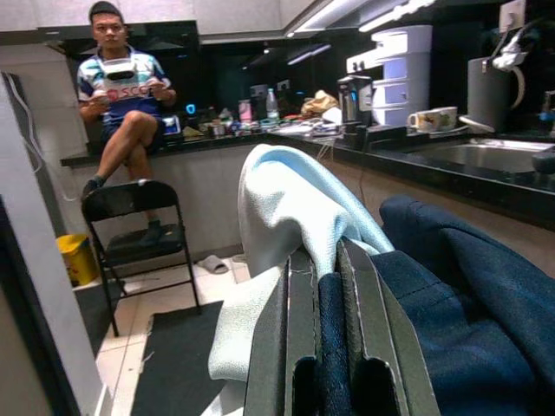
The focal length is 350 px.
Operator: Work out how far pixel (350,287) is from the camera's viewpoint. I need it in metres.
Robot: 0.078 m, roughly.
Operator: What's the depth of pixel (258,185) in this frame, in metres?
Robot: The camera is 0.121 m from pixel (258,185).
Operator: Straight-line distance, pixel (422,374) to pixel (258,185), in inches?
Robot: ~3.1 in
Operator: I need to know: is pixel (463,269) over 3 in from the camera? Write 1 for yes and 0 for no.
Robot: 1
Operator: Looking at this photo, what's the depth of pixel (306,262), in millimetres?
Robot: Around 87 mm.
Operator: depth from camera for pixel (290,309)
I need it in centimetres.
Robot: Around 7.1 cm.
